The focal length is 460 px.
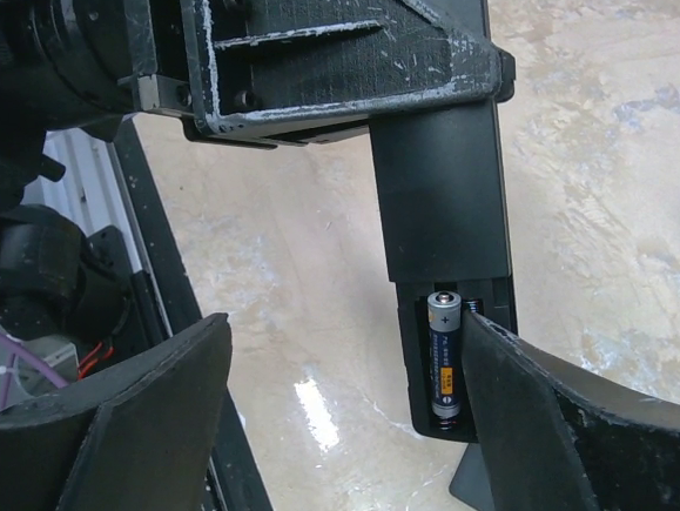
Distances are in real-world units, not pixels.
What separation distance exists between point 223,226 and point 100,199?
6.72 inches

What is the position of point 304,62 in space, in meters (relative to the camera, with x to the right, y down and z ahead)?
(-0.010, -0.056, 0.137)

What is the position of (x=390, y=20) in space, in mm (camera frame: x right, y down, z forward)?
(14, -63, 125)

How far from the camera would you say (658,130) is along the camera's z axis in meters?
0.383

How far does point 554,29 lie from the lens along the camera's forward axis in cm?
45.8

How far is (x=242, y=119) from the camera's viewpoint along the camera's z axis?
0.133 m

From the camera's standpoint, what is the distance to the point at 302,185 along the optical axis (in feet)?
1.504

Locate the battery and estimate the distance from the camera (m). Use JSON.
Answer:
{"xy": [443, 360], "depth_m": 0.138}

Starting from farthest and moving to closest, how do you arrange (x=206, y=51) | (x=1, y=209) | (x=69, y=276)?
(x=69, y=276) → (x=1, y=209) → (x=206, y=51)

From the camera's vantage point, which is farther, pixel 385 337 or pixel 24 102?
pixel 385 337

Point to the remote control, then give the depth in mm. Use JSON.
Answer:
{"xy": [443, 213], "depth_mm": 136}

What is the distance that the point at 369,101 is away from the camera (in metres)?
0.129

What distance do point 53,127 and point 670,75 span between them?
0.475 metres

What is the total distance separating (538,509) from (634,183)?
1.194ft

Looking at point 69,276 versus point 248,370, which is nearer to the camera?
point 69,276

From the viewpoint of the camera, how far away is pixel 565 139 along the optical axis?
404 millimetres

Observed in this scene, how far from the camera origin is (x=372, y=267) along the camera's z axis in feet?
1.312

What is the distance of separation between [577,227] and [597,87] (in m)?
0.147

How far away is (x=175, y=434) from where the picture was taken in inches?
3.96
